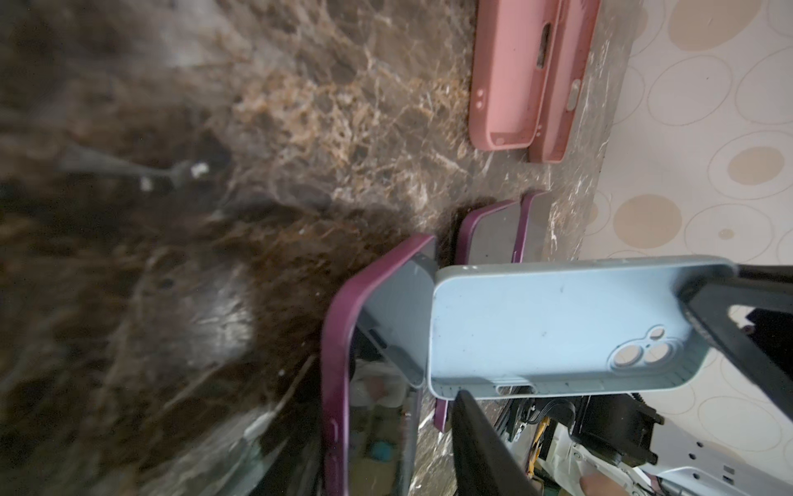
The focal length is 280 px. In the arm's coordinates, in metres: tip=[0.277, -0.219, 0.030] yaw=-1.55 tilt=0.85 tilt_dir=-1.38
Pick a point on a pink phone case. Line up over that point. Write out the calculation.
Pink phone case: pixel (516, 25)
Where the gripper would land: (347, 374)
Gap right in the picture ≈ 0.115 m
Gap up in the picture ≈ 0.134 m
Picture right, in the arm's axes = (cos(yaw), sin(yaw)) = (cos(-1.55), sin(-1.55)) = (0.021, -1.000)
Picture up, in the arm's axes = (-sin(yaw), cos(yaw)) = (1.000, 0.021)
Move = gap right * picture right + gap up * picture up = 0.115 * (0.021, -1.000) + 0.134 * (1.000, 0.021) = (0.136, -0.112) m
New position = tip + move = (0.277, -0.219) + (0.136, -0.112) = (0.413, -0.331) m
Distance to move = sqrt(0.136^2 + (-0.112)^2) = 0.176 m
Already lined up (within 0.02 m)? 0.176 >= 0.02, so no
